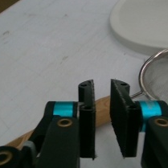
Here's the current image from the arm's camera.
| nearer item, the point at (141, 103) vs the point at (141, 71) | point at (141, 103) |
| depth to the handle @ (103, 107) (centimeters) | 14.6 |
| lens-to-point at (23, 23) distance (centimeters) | 39.9 |
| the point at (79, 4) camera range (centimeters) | 35.1 |
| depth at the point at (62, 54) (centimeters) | 24.8 |
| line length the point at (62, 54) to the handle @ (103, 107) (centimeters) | 12.7 |
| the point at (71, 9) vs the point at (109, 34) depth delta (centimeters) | 11.2 |
